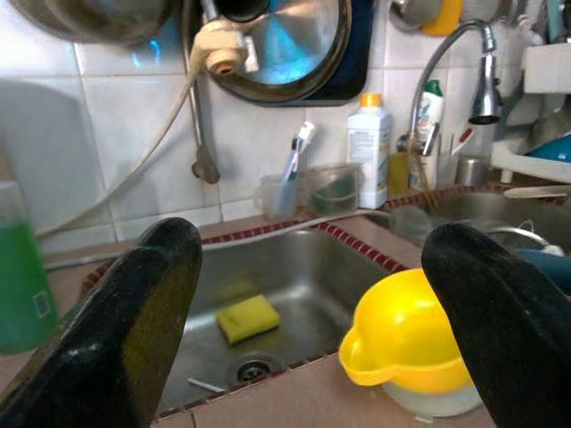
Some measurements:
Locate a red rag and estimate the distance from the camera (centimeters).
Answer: No red rag visible.
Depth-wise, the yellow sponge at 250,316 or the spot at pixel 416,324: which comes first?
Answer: The spot at pixel 416,324.
